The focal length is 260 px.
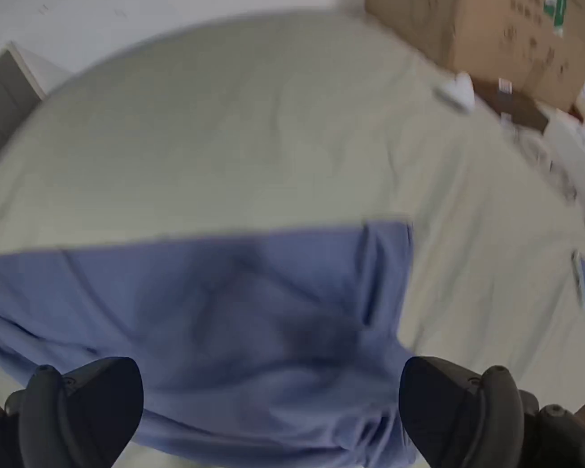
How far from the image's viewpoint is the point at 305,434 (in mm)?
146

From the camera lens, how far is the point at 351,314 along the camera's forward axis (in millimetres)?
190

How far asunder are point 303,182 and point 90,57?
121.2 cm

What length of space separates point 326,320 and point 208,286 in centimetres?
10.2

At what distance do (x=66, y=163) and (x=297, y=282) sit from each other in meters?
0.45

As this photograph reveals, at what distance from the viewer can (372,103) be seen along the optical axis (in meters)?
0.32

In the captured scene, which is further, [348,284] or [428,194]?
[428,194]

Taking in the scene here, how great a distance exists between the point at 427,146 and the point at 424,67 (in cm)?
27.0

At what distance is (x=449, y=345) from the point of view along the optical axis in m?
0.17

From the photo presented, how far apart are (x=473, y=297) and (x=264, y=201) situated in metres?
0.22

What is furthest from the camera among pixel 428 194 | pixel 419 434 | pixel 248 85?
pixel 248 85

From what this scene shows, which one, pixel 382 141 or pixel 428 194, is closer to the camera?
pixel 428 194

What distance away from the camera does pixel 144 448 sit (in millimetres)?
137

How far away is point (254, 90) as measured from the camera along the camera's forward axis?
1.152 feet

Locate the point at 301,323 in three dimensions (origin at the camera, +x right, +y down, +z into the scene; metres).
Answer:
(0.007, 0.069, 0.187)

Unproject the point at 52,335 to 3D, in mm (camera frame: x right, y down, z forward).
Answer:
(-253, 107, 172)

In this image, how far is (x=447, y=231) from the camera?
221 millimetres

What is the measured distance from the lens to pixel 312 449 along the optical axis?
0.469ft

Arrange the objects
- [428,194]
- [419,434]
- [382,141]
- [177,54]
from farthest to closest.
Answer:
[177,54]
[382,141]
[428,194]
[419,434]

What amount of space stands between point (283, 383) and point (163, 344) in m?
0.10

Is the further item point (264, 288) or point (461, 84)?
point (461, 84)

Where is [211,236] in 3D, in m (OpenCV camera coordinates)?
(-0.075, 0.002, 0.228)

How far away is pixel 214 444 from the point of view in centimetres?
14.4
